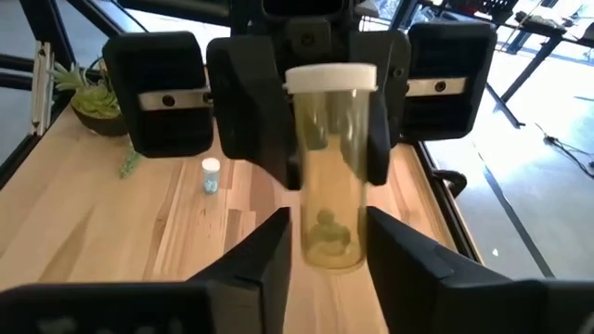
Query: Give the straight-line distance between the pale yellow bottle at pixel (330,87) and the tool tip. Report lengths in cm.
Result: approximately 4.8 cm
